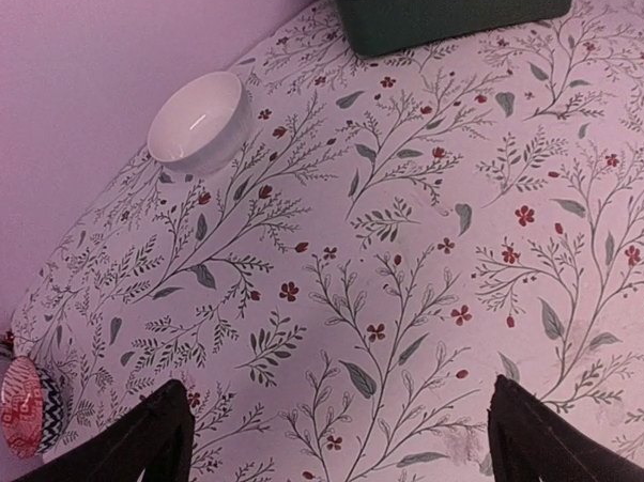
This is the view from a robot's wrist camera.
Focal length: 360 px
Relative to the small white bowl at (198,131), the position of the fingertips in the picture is lower.
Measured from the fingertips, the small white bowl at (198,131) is 36.1 cm away.
